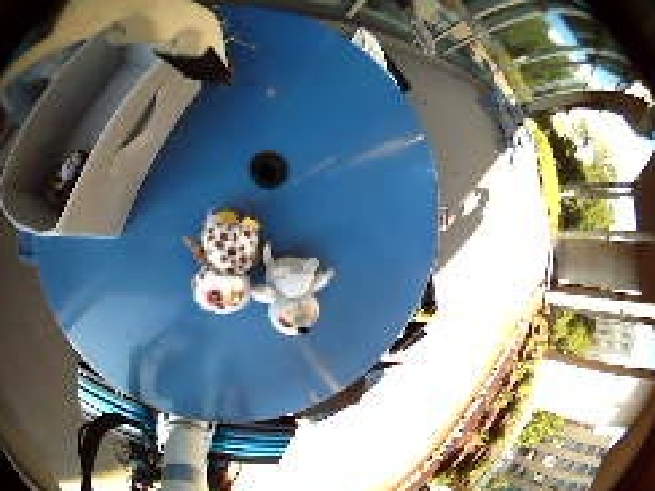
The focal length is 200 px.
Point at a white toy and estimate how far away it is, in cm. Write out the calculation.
Pixel: (293, 277)
Edges: (278, 329), (298, 259)
Apparent size = sqrt((298 - 278)^2 + (329 - 259)^2) = 73 px
True size ≈ 12.1 cm
Distance = focal length * true size / apparent size = 200 * 12.1 / 73 = 33.2 cm
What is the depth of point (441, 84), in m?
2.029
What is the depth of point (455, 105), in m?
2.152
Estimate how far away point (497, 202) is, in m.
2.714
